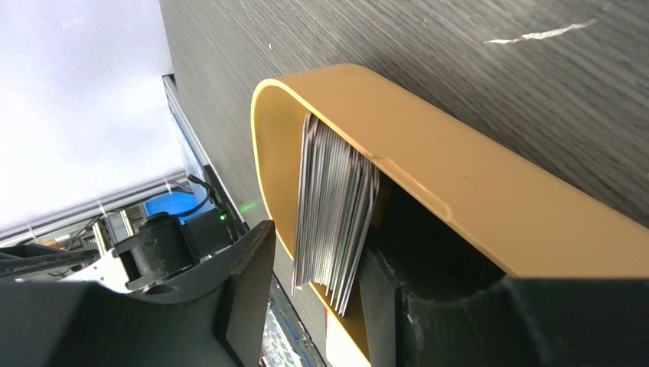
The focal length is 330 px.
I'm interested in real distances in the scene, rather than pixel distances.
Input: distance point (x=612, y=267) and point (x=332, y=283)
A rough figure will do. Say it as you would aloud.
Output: nine centimetres
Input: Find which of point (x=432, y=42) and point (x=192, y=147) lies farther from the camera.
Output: point (x=192, y=147)
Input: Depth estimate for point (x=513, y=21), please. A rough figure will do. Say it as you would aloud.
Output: nine centimetres
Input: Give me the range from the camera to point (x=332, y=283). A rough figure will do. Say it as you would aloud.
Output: fourteen centimetres
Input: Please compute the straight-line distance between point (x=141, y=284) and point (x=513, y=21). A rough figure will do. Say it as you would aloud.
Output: forty-seven centimetres
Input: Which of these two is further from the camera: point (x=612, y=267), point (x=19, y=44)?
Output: point (x=19, y=44)
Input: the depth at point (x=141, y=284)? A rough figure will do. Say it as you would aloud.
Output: forty-two centimetres
